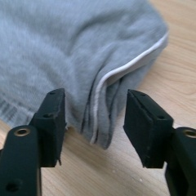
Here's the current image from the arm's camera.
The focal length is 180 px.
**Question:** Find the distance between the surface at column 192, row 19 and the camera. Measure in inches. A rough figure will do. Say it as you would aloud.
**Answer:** nine inches

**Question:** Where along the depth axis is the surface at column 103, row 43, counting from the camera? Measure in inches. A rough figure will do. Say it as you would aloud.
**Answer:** six inches

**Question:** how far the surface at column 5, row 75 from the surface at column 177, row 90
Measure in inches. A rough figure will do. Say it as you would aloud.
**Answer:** six inches

